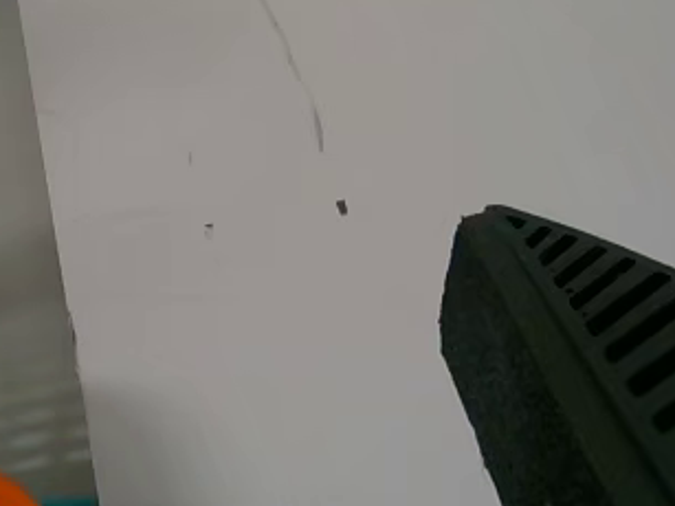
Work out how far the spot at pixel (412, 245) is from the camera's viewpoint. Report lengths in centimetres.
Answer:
Around 37.0 centimetres.
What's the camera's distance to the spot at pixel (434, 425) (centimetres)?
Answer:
Around 36.0 centimetres.
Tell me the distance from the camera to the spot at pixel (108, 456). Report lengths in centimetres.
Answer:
Around 36.5 centimetres.
